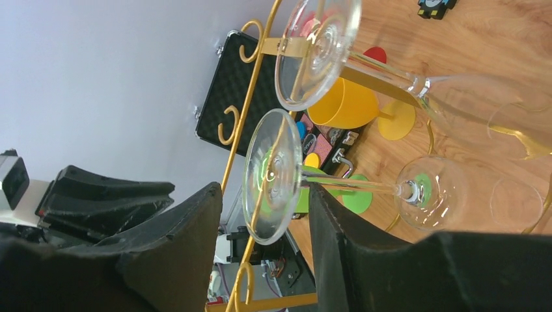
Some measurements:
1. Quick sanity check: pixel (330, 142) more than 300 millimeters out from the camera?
yes
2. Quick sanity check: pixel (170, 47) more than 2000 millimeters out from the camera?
no
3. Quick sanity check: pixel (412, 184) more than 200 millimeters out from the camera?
yes
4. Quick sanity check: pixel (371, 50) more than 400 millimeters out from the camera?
yes
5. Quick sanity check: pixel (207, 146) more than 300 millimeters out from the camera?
yes
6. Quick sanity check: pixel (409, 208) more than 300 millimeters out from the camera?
yes
